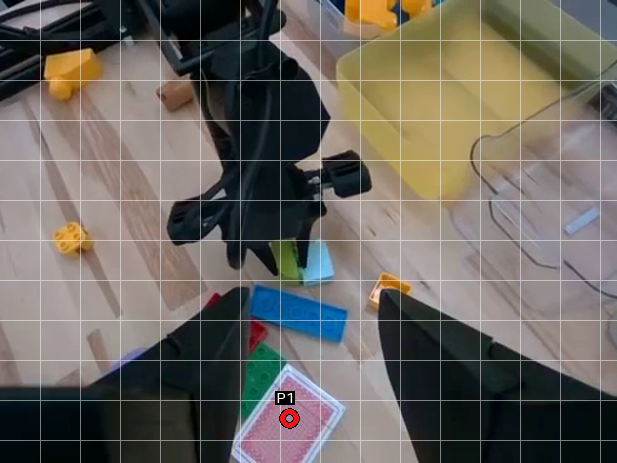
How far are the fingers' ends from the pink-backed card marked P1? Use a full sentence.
Right now, the pink-backed card marked P1 is 297 mm from the gripper tips.
